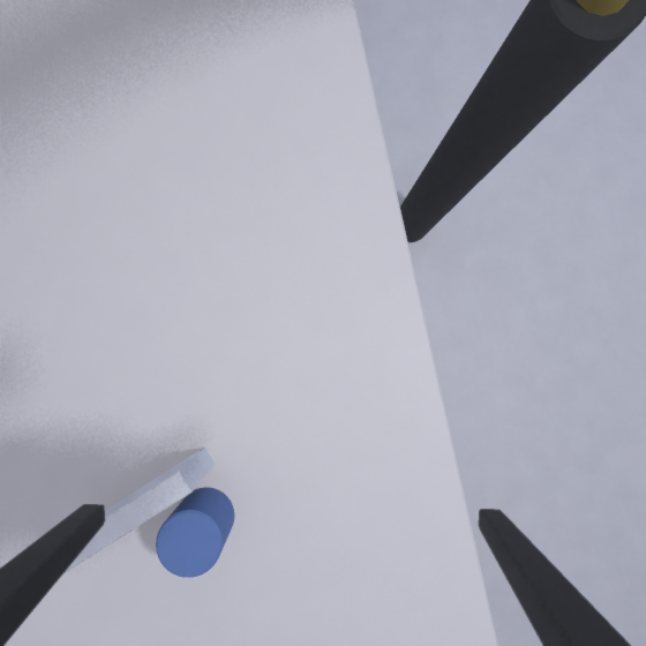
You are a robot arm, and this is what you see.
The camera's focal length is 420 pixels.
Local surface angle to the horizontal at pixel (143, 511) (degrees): 0 deg
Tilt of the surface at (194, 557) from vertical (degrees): 90 deg
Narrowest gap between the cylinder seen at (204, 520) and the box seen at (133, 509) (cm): 0.9 cm
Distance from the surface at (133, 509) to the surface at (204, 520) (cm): 4.8 cm
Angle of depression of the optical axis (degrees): 86 deg
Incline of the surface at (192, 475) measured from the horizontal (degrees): 90 deg
